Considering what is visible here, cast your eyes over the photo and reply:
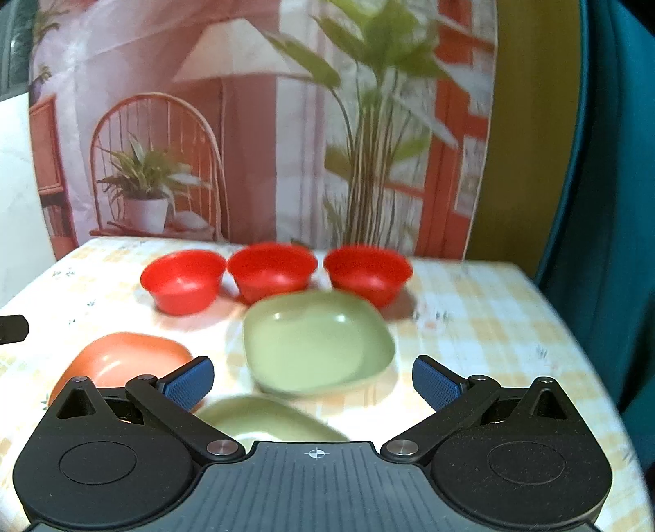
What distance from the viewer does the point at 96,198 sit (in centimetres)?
66.7

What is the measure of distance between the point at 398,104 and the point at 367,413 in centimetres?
49.2

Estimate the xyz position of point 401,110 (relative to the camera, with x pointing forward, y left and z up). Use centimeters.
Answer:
(46.4, -15.3, 31.2)

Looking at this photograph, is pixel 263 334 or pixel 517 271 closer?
pixel 263 334

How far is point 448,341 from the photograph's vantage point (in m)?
0.343

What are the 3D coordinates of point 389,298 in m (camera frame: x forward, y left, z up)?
(0.379, -0.093, -0.017)

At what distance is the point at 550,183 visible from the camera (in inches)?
19.06

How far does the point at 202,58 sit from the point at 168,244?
1.292ft

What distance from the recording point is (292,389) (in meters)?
0.279

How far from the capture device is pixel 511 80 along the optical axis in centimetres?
38.9

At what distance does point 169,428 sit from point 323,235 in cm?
58.5

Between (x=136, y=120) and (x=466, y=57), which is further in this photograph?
(x=136, y=120)

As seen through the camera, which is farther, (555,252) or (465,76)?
(555,252)

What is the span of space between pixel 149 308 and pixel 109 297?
0.088 meters

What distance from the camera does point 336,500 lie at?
0.043 metres

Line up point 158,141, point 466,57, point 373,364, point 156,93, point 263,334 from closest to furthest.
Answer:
point 373,364, point 263,334, point 466,57, point 156,93, point 158,141

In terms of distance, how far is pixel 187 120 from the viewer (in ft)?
1.732

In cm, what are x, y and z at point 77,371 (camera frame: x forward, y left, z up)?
(24.8, 25.9, -9.4)

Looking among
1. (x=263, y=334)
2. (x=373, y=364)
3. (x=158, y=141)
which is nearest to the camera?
(x=373, y=364)

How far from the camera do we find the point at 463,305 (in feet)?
1.349

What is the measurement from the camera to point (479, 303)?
415 millimetres

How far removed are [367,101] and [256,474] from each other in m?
0.563

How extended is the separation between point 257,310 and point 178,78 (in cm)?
52.3
